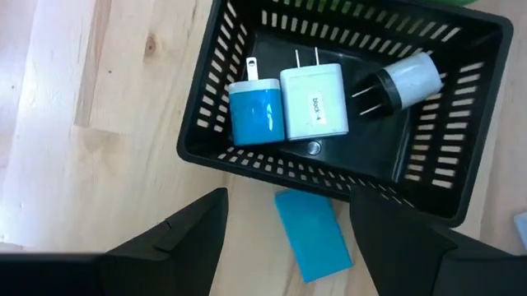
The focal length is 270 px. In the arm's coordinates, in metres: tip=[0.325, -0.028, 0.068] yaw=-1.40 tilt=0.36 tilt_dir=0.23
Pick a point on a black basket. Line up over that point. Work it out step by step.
Black basket: at (445, 189)
Going straight down, the gripper lands at: (286, 187)
Gap right in the picture ≈ 0.088 m
Gap up in the picture ≈ -0.002 m
Picture right, in the arm's axes = (cos(yaw), sin(yaw)) = (cos(-1.40), sin(-1.40)) = (0.170, -0.985)
Picture up, in the arm's axes = (-sin(yaw), cos(yaw)) = (0.985, 0.170)
Move = gap right × picture right + gap up × picture up = 0.088 × (0.170, -0.985) + (-0.002) × (0.985, 0.170) = (0.013, -0.087) m
Target = tip + move = (0.325, -0.028) + (0.013, -0.087) = (0.338, -0.115) m
Length of the move = √(0.013² + (-0.087)²) = 0.088 m
Lined up before moving (within 0.02 m)? 0.088 ≥ 0.02, so no
